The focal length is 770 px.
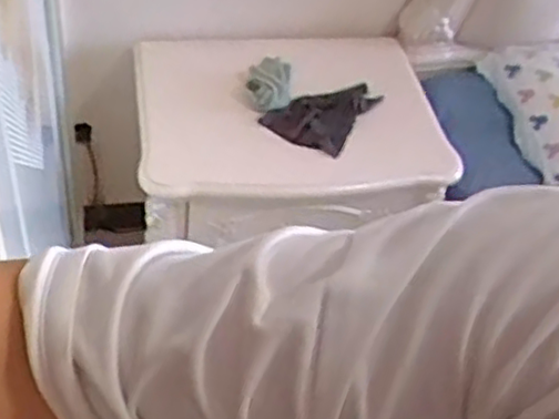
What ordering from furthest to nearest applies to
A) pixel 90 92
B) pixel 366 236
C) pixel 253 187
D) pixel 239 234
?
pixel 90 92 → pixel 239 234 → pixel 253 187 → pixel 366 236

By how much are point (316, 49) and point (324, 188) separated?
353 mm

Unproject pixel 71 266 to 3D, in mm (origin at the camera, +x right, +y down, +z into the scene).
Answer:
(-80, 22, 292)

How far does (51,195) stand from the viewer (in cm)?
141.0

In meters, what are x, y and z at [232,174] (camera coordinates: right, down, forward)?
(-0.074, -0.055, 1.205)

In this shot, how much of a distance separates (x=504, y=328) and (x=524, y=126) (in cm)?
129.8

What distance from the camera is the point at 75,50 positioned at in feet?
4.575

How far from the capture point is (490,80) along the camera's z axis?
1.529 meters

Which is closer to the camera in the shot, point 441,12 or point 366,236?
point 366,236

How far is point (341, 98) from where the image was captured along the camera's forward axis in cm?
139.6

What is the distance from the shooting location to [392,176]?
49.79 inches

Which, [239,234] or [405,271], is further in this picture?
[239,234]

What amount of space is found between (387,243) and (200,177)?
0.957 m

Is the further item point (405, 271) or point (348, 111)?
point (348, 111)

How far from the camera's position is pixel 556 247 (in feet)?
0.785

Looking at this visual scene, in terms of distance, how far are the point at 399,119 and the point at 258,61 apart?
0.276 metres

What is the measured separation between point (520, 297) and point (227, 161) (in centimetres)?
99.4

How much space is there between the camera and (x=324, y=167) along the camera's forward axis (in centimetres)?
124.0

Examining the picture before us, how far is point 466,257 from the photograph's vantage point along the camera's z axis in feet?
0.805

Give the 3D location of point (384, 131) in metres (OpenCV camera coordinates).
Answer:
(0.180, -0.134, 1.325)

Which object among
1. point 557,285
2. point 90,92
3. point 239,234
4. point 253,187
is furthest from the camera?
point 90,92

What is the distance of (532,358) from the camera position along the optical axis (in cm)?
22.2

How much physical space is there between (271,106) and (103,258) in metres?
1.052
